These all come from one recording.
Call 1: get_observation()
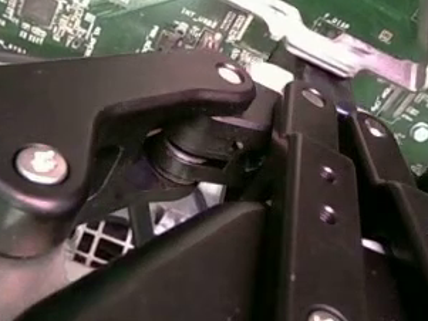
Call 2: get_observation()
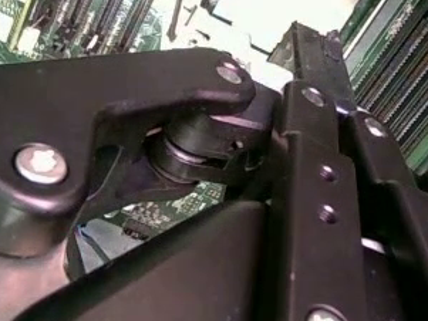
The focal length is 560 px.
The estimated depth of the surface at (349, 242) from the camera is 3.1 inches.
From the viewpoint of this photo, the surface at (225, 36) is 8.2 inches away.
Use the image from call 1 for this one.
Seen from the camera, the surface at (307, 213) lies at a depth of 3.2 inches.
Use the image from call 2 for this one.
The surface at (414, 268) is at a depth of 3.3 inches.
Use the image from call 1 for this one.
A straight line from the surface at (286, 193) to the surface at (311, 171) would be 0.3 inches long.
